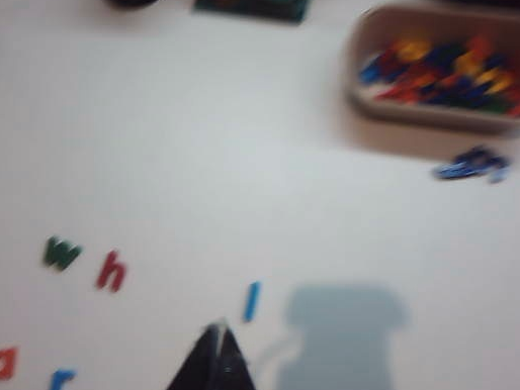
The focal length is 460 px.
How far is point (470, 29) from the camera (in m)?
0.45
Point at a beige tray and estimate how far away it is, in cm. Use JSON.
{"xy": [517, 33], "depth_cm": 43.3}
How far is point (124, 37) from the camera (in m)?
0.53
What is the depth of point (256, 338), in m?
0.38
